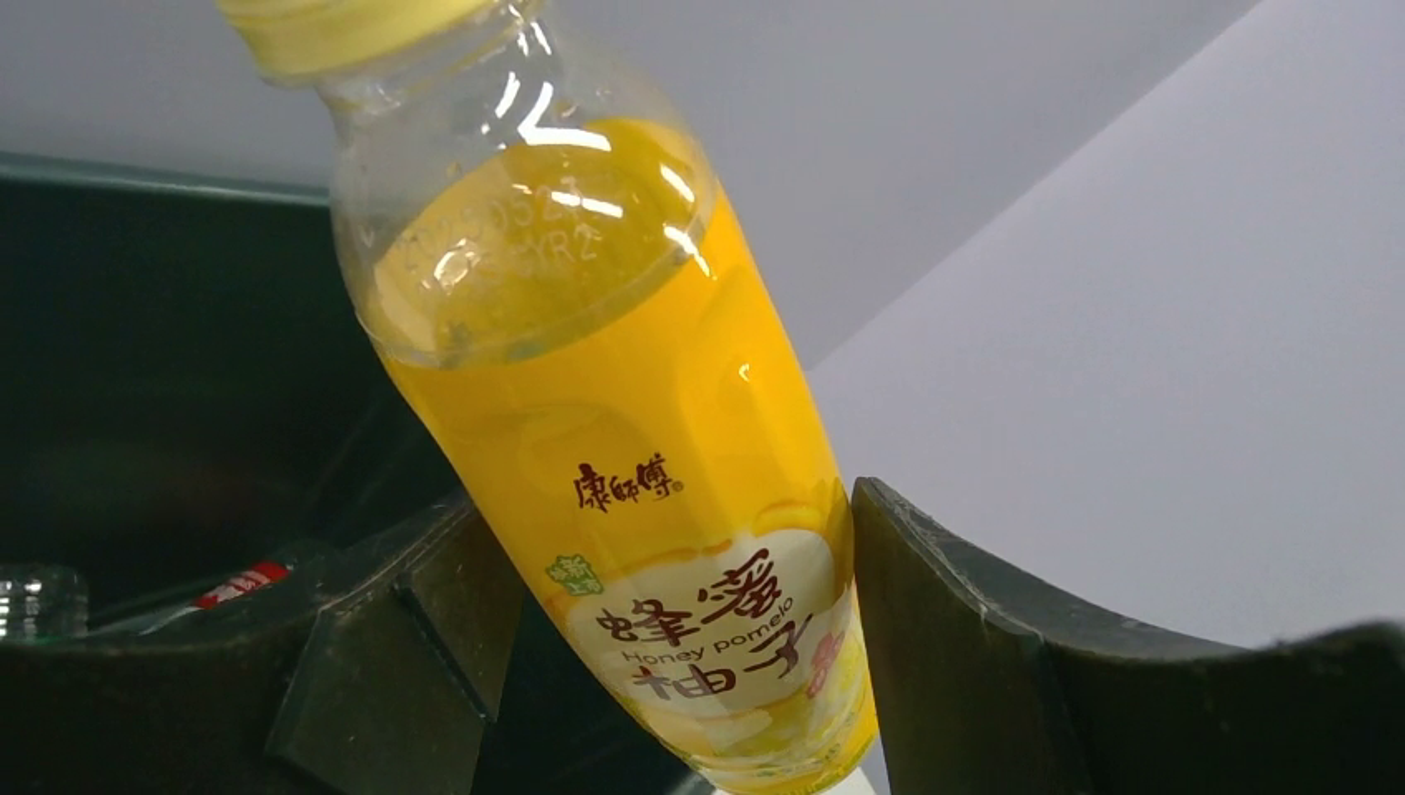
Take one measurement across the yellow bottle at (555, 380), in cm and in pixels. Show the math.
Physical size: about 5.0 cm
Opposite edges: (434, 434), (764, 288)
Size in the image = sqrt((764 - 434)^2 + (434 - 288)^2) = 361 px
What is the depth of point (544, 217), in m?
0.085
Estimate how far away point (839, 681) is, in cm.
13.4
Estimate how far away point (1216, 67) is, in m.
0.654
